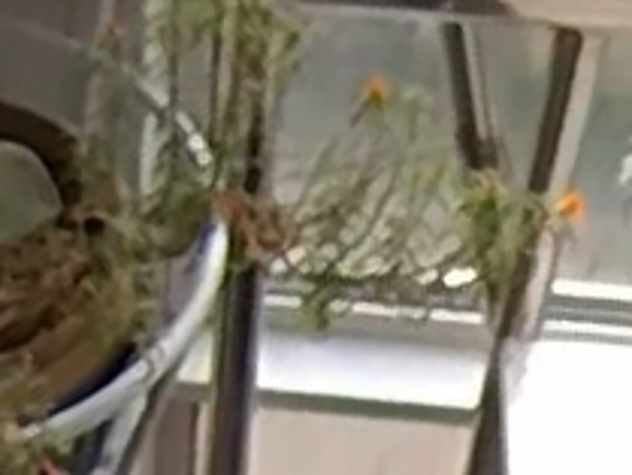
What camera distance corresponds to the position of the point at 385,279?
24.67 inches

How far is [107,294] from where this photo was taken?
0.63 meters

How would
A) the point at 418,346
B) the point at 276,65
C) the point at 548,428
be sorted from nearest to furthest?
the point at 276,65 < the point at 548,428 < the point at 418,346

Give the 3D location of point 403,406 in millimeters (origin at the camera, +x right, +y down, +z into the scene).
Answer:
(43, 83, 942)

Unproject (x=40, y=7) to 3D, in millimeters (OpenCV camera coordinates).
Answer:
(-106, -89, 731)

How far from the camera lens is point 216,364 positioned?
0.88 metres

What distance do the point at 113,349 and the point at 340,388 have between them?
313mm

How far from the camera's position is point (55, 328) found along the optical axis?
2.018 ft

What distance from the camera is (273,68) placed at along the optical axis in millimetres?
625

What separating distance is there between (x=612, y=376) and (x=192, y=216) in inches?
10.22

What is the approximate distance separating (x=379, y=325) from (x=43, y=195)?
36.9 centimetres

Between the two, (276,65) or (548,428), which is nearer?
(276,65)

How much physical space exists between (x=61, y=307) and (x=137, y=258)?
30mm

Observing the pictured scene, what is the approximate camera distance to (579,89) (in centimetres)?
75.3

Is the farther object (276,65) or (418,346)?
(418,346)

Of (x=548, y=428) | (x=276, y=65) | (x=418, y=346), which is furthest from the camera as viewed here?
(x=418, y=346)

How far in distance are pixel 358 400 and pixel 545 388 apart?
0.449 ft

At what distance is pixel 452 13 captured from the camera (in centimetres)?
73.9

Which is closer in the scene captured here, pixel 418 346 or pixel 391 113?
pixel 391 113

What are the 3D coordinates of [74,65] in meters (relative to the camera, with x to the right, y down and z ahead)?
(-0.092, -0.066, 0.724)

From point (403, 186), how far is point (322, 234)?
0.03 meters

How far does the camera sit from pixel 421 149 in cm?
64.5

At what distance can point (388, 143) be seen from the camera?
2.085 feet
